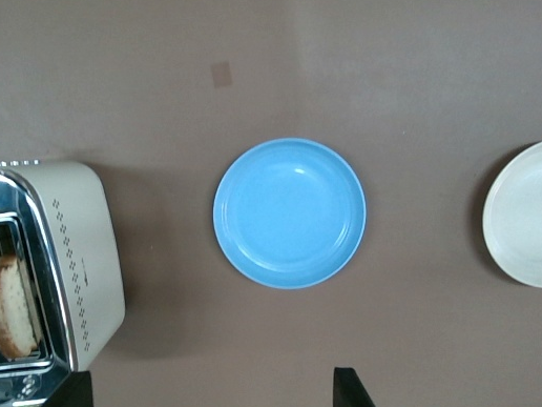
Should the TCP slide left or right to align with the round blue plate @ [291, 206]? right
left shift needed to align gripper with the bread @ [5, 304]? yep
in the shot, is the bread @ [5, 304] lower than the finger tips Nope.
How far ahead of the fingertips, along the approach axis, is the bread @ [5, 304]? 20.3 centimeters ahead.
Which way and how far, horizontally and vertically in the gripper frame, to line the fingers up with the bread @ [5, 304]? Shift 20.6 centimeters left and 2.9 centimeters down.
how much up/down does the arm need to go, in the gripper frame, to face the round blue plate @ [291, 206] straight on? A correction of 5.2 centimeters up.
